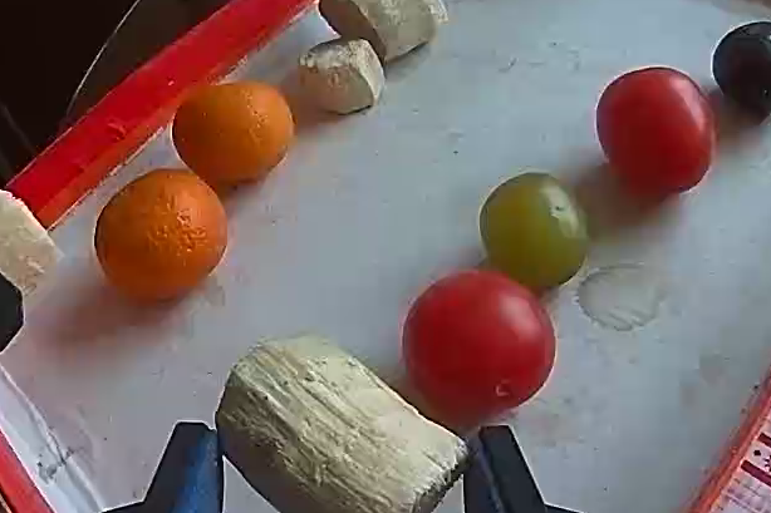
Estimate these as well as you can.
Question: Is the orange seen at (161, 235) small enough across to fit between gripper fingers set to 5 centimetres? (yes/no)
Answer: Yes.

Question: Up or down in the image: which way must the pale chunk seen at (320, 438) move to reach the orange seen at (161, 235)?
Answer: up

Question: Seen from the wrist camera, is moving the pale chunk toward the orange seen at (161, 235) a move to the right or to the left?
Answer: left

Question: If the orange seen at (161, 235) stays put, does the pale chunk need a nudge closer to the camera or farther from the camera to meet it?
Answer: farther

